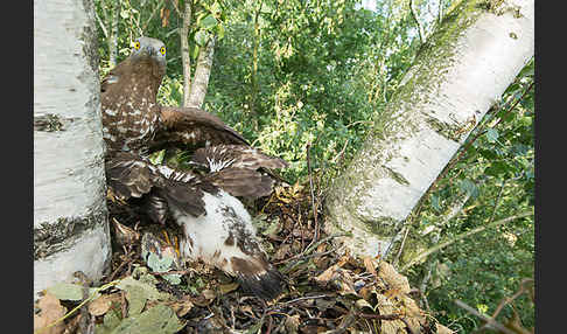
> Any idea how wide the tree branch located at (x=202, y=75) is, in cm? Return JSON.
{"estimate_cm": 6.2}
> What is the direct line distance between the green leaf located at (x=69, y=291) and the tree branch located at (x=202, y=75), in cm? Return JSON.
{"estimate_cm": 126.3}
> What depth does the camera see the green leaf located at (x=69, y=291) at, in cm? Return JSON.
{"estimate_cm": 57.3}
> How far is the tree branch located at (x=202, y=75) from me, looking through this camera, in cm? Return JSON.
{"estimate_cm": 170.0}
